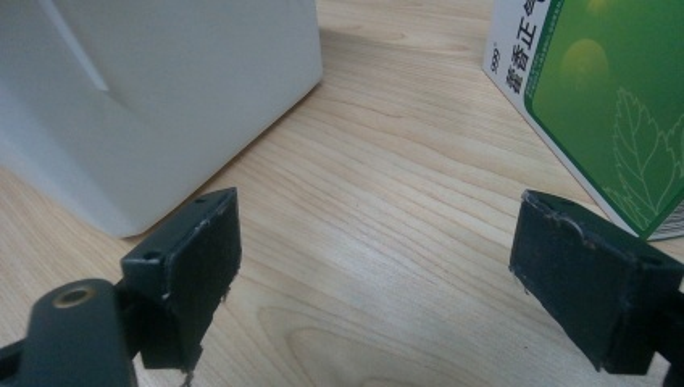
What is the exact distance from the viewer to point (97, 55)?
0.111m

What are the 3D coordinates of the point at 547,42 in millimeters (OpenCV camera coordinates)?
(94, -69, 159)

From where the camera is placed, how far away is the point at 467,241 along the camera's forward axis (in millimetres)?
142

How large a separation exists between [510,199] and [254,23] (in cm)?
14.0

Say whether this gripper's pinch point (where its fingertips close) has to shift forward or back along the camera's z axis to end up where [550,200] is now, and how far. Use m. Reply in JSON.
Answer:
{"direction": "back", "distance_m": 0.030}

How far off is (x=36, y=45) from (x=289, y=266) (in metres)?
0.105

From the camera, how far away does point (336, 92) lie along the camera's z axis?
22.6cm

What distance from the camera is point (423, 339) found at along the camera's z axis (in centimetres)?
11.8

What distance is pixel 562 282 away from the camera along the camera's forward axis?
7.6 centimetres

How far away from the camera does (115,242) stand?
0.520 feet

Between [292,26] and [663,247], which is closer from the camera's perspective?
[663,247]

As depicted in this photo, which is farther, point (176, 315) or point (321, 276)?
point (321, 276)

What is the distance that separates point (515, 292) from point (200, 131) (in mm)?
146

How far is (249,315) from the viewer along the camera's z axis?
0.425ft

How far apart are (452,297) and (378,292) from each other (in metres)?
0.027

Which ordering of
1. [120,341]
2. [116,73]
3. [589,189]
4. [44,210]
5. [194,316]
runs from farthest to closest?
[44,210] → [589,189] → [116,73] → [194,316] → [120,341]

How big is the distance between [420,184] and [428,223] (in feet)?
0.075

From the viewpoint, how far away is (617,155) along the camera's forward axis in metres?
0.132

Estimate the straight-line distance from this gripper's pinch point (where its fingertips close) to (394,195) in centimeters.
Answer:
5.3

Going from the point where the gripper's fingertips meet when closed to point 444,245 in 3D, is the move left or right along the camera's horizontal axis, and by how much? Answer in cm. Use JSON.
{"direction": "right", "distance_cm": 3.3}

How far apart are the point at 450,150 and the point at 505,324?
90 millimetres

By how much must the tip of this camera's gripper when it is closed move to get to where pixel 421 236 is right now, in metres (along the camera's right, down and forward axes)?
(0.025, 0.011, 0.034)

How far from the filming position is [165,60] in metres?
0.131

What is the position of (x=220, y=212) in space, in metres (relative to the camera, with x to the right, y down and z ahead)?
(-0.028, 0.004, 0.081)

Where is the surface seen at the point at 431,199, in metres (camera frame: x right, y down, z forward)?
(0.041, 0.003, 0.159)

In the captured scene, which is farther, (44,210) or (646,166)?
(44,210)

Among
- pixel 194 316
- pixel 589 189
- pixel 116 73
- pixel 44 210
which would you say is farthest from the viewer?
pixel 44 210
